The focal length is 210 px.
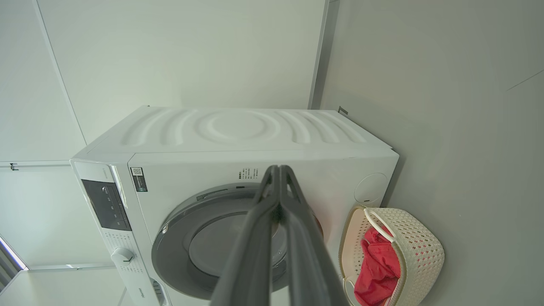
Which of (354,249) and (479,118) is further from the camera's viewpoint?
(354,249)

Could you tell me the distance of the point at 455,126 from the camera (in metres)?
0.427

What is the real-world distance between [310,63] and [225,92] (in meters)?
0.426

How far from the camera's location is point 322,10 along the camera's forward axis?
87.8 centimetres

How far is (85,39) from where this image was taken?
78.0cm

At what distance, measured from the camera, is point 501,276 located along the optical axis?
35.6 centimetres

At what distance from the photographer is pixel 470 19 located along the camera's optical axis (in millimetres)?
388

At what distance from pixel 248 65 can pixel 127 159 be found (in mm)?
712

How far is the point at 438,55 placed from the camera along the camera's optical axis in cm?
46.3

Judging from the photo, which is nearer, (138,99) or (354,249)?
(354,249)

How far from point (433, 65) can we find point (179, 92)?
3.092 feet

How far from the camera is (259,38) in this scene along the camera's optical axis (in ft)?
3.002

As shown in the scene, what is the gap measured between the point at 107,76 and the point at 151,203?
698 mm

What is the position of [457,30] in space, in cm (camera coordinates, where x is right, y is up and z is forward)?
(39.1, 29.3, 41.6)

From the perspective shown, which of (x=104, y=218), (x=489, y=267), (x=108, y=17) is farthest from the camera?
(x=108, y=17)

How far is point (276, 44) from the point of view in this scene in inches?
36.65

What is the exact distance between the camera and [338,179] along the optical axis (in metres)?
0.548

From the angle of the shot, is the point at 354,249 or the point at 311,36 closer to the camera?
the point at 354,249

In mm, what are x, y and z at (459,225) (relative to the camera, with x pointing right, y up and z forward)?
(409, -122, 440)

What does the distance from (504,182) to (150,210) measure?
0.768 meters

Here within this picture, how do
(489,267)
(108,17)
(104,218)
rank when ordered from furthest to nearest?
(108,17)
(104,218)
(489,267)

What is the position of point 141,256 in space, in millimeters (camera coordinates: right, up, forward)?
(-372, -250, 587)

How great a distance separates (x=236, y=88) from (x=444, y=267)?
1.005 m
